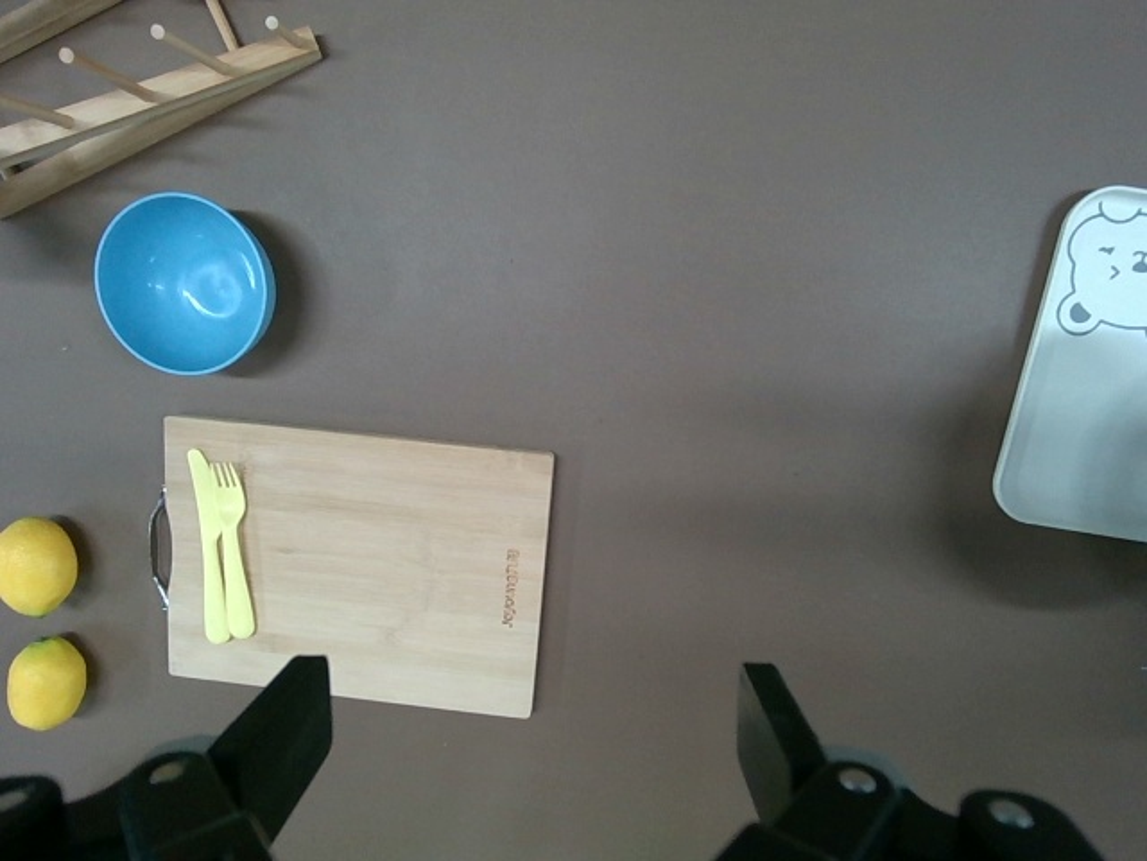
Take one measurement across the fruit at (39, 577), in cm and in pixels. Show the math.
Actual span ≈ 8.2 cm
Edge pixels: (39, 517), (39, 616)
Span in the image = 616 − 517 = 99 px
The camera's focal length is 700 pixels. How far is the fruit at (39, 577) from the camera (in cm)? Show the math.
Distance from the camera = focal length × actual span / span in the image = 700 × 8.2 / 99 = 58.0 cm
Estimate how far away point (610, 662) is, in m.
0.608
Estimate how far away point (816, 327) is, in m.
0.555
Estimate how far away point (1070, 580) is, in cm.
57.8
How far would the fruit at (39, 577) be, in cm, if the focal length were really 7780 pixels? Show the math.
Distance from the camera = focal length × actual span / span in the image = 7780 × 8.2 / 99 = 644.4 cm
